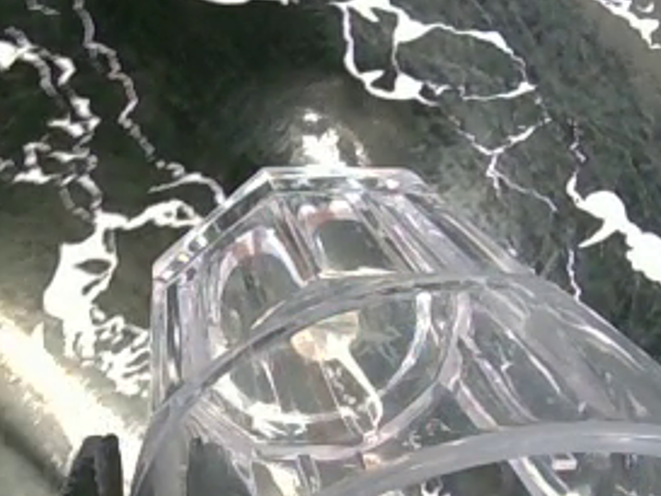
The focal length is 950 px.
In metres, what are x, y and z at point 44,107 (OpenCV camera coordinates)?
(-0.064, -0.032, 0.211)

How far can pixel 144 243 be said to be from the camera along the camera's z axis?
0.22 meters

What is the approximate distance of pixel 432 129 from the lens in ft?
0.73

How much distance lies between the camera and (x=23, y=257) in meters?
0.22

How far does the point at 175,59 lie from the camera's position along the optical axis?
21.2 cm

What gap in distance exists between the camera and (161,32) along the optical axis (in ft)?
0.69

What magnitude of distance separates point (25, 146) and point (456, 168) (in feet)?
0.32

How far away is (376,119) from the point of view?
0.723 feet

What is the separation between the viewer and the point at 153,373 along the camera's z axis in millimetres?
229

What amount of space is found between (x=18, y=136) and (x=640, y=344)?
0.513 ft

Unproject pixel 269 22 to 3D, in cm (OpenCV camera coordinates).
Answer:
(-1.4, -4.8, 21.2)

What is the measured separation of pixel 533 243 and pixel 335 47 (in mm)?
65

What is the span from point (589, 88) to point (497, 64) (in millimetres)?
21

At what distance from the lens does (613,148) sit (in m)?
0.23

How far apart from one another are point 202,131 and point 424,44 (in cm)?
5.2

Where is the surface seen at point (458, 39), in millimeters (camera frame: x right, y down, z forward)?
(27, -45, 218)

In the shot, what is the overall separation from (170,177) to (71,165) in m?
0.02

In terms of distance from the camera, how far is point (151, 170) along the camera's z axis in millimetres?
218
